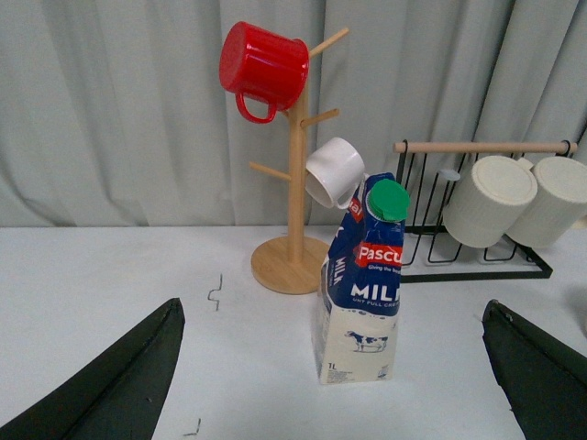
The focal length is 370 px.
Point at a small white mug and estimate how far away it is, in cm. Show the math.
Location: (559, 205)
Endpoints: (537, 247), (571, 160)
Size in pixels = √((571 - 537)² + (247 - 160)²) = 93 px
Real size ≈ 11.7 cm
Distance from the camera = focal length × real size / size in pixels = 370 × 11.7 / 93 = 46.5 cm
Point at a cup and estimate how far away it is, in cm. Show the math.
Location: (263, 64)
Endpoints: (246, 119), (274, 33)
Size in pixels = √((274 - 246)² + (119 - 33)²) = 90 px
Real size ≈ 8.4 cm
Distance from the camera = focal length × real size / size in pixels = 370 × 8.4 / 90 = 34.5 cm
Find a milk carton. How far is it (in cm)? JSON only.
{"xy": [355, 320], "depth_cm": 30.9}
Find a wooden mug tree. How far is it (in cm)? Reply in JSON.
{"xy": [286, 263], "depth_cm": 52.0}
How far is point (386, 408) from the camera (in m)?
0.353
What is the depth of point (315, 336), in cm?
42.4
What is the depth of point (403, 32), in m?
0.446
